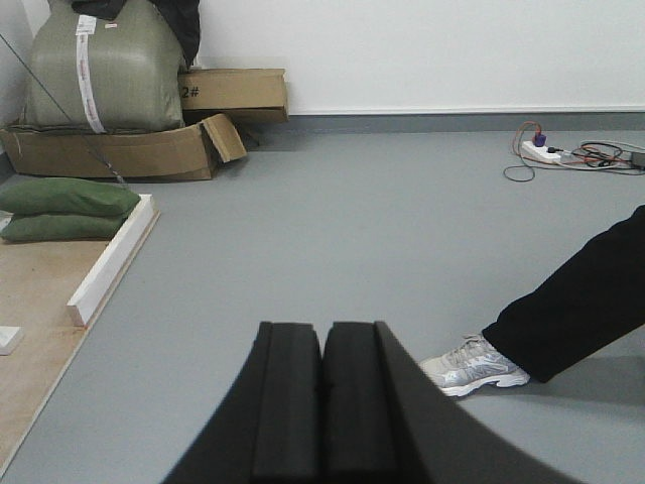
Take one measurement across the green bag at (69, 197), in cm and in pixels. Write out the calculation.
Physical span ≈ 12.6 cm
Edges: (69, 213), (70, 179)
Span in pixels = sqrt((70 - 69)^2 + (213 - 179)^2) = 34 px
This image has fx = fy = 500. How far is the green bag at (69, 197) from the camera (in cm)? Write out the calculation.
Depth = focal length * physical span / span in pixels = 500 * 12.6 / 34 = 185.3 cm
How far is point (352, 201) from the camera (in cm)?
204.1
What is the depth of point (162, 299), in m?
1.54
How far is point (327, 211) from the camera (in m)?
1.98
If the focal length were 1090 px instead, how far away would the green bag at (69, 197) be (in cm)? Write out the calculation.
Depth = focal length * physical span / span in pixels = 1090 * 12.6 / 34 = 403.9 cm
